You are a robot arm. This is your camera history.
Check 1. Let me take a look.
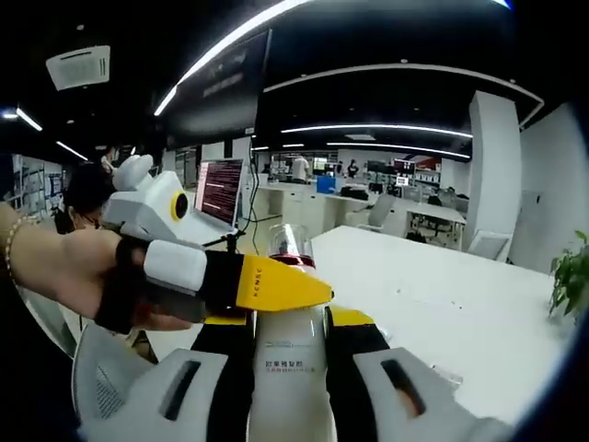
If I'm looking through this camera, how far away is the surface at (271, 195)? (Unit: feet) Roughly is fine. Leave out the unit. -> 14
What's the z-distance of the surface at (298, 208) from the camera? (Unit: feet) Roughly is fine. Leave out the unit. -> 10
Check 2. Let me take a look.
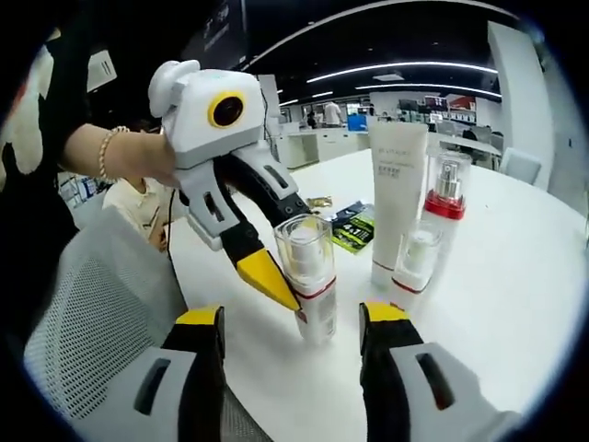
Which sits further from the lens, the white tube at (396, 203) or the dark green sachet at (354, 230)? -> dark green sachet
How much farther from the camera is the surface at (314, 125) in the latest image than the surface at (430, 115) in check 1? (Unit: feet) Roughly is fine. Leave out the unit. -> 5
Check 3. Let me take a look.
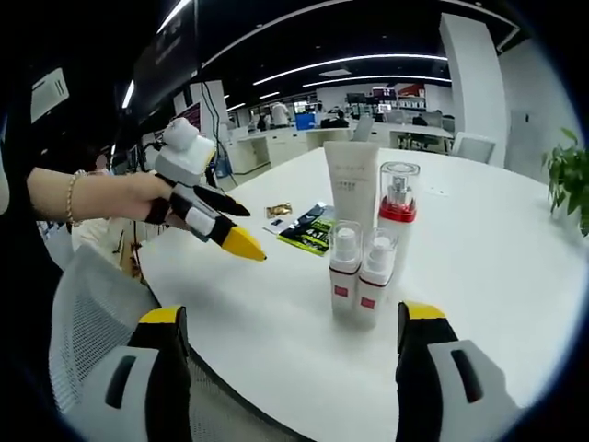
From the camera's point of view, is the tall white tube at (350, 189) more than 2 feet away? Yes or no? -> No.
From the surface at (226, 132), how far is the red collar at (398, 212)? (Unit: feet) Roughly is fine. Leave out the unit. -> 14
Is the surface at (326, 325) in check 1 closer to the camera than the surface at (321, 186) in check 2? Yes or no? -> Yes.
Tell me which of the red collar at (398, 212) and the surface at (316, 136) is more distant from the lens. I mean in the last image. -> surface at (316, 136)
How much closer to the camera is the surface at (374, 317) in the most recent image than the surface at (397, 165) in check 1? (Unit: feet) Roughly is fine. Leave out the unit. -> 15
